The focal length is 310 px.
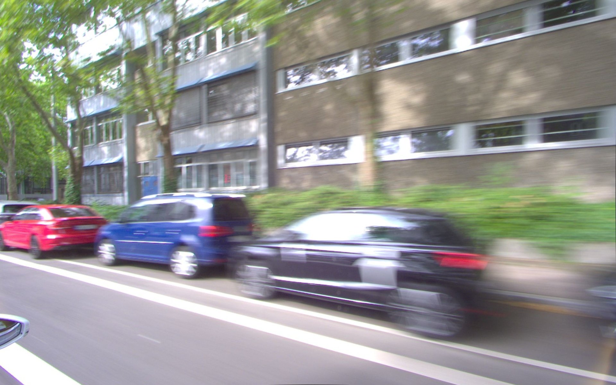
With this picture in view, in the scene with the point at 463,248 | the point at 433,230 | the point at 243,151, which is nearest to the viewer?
the point at 463,248

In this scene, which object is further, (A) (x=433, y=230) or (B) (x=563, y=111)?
(B) (x=563, y=111)

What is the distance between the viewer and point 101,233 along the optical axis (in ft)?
25.2

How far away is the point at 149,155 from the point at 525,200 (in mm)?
22643

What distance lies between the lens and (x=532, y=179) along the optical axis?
35.2 ft

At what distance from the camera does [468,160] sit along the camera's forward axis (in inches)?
463

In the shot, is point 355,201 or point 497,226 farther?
point 355,201

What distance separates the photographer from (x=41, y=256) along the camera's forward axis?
8453 mm

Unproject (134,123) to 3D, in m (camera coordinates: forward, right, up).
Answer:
(23.28, -12.85, 5.35)

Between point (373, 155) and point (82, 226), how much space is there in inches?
334

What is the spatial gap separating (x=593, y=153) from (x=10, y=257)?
17.3 metres

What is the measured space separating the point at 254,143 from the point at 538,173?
1193cm

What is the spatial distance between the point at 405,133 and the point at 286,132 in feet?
19.7

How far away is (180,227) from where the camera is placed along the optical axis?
6321 mm

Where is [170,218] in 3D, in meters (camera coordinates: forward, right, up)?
(6.53, -2.85, -0.40)

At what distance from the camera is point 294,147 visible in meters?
17.3

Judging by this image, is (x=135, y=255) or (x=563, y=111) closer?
(x=135, y=255)

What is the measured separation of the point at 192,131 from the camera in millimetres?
19070

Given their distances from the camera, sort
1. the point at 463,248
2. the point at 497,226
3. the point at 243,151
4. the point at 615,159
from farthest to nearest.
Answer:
the point at 243,151, the point at 615,159, the point at 497,226, the point at 463,248

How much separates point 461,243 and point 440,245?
9.4 inches

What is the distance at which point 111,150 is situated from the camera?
24063 mm

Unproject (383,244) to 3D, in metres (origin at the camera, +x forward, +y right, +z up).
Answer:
(3.85, 0.92, -0.54)

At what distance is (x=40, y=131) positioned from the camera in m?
31.9
